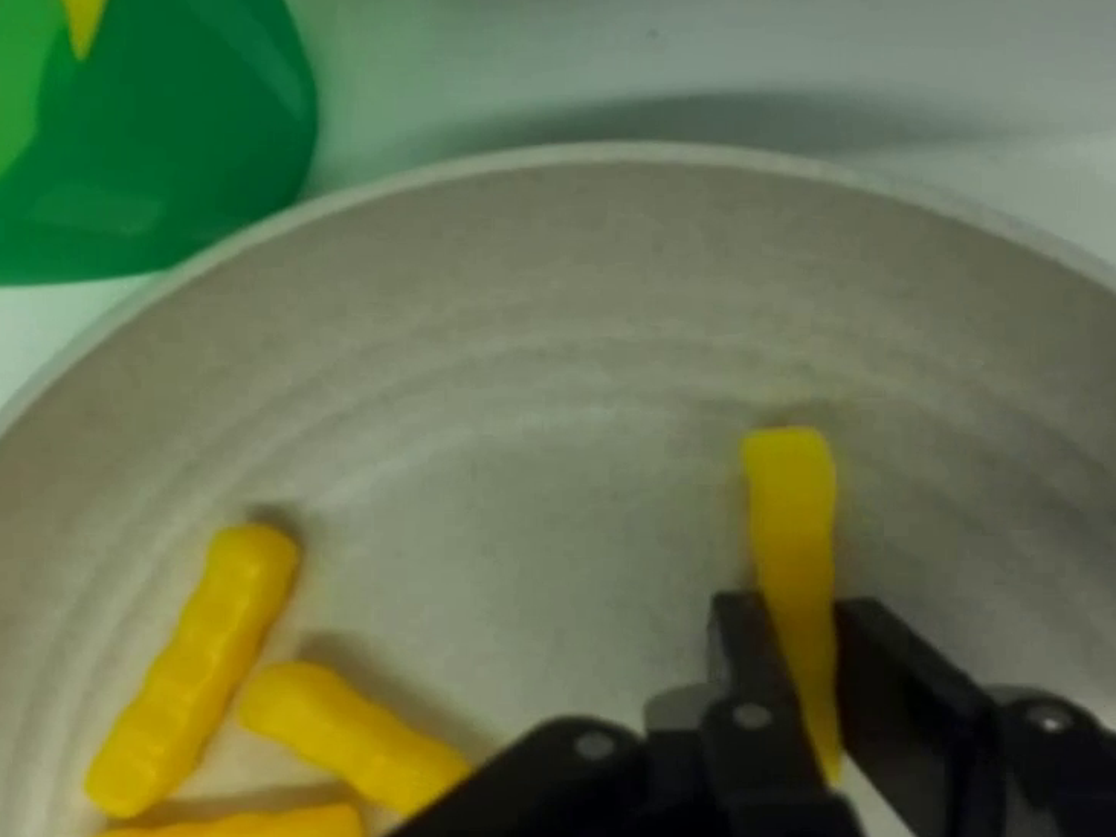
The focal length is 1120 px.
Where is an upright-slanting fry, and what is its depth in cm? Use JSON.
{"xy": [194, 669], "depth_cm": 17.9}
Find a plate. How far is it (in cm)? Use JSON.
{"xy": [561, 264], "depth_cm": 16.4}
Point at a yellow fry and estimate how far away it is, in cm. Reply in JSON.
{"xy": [790, 501], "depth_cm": 16.9}
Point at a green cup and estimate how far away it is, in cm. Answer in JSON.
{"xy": [209, 173], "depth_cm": 14.8}
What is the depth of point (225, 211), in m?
0.16
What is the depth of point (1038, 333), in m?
0.16
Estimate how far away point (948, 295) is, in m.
0.16
